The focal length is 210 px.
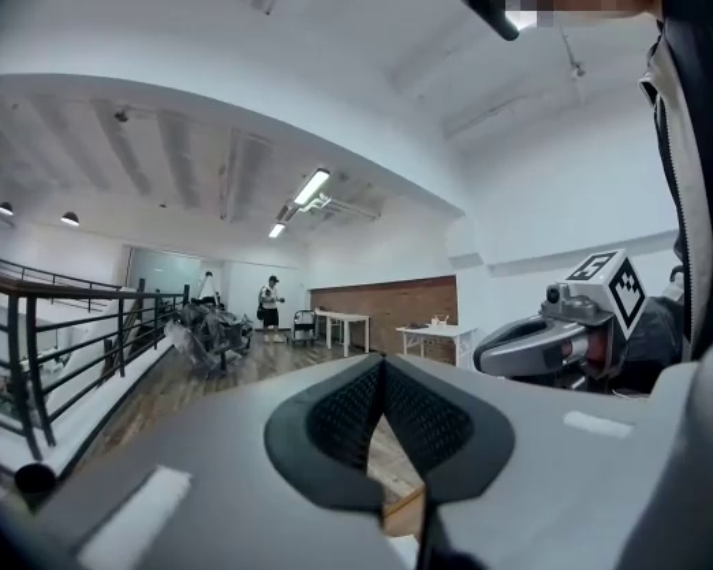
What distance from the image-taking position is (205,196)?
438.7 cm

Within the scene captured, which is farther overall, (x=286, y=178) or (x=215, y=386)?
(x=286, y=178)

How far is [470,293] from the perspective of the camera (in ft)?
7.521

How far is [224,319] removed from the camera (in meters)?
3.185

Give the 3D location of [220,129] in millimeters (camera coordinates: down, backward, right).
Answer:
(-2266, -2327, -2156)

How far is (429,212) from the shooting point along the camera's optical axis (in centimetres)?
297.1

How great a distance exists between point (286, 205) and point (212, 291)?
4555mm

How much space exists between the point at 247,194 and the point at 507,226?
5141 millimetres

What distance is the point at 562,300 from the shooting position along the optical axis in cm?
15.4

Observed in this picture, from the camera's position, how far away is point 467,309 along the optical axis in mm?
2313

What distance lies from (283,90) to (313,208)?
3086mm

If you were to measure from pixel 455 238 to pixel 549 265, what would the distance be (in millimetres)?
1133

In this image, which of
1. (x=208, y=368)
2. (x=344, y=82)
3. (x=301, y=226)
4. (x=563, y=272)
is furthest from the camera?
(x=301, y=226)

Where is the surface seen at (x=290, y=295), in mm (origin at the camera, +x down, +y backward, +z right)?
(348, -6140, -1988)

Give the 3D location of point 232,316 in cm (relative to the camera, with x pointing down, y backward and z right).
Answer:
(57.3, -331.4, -210.5)

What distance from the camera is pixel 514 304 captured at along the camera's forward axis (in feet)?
6.450

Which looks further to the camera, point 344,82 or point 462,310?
point 462,310

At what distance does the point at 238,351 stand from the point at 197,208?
447.9 centimetres

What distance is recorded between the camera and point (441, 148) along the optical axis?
6.560ft

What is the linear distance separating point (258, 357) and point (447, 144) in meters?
4.531

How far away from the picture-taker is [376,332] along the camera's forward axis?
13.377ft

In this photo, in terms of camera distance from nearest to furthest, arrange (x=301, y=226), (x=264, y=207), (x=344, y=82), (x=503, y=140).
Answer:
(x=344, y=82) → (x=503, y=140) → (x=264, y=207) → (x=301, y=226)

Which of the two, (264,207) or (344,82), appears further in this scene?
(264,207)
